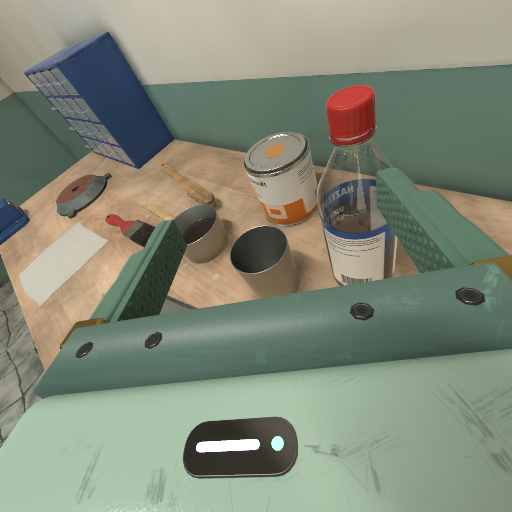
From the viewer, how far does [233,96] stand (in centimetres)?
56.8

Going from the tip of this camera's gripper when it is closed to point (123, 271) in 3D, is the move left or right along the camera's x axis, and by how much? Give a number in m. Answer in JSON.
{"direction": "left", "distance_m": 0.069}

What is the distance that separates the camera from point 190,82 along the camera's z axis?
626mm

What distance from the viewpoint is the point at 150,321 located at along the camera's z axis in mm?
73

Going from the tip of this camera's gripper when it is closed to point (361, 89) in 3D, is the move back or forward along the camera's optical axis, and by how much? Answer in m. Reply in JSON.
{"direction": "forward", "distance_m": 0.044}

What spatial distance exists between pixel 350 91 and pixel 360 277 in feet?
0.62

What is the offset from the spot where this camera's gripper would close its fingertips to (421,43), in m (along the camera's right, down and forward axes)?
(0.181, -0.219, 0.158)

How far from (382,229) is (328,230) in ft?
0.16

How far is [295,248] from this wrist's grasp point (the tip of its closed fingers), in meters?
0.30

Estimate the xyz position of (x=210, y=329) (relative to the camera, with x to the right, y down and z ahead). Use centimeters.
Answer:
(-1.1, 1.8, 6.5)

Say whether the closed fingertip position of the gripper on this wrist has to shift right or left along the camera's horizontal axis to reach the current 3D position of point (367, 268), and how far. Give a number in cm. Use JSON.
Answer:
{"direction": "right", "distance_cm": 11.3}

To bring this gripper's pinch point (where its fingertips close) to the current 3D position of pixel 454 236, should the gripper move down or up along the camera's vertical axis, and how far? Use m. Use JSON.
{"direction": "down", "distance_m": 0.018}

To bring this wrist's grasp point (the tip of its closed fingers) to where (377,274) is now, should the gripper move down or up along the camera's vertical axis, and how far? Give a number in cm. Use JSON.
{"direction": "down", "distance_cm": 4.5}

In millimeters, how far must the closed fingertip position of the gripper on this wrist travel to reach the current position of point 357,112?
104

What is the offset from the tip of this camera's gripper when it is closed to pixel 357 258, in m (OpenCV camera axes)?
(0.098, 0.027, 0.131)

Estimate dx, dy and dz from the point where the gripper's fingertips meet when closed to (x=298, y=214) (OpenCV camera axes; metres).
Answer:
(0.064, -0.046, 0.308)

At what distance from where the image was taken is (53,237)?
30.22 inches

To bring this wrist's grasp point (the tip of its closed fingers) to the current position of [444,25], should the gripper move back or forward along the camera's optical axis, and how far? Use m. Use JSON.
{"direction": "forward", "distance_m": 0.135}

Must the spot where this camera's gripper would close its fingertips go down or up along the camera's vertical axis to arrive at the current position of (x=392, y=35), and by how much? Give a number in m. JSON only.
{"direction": "up", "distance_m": 0.237}
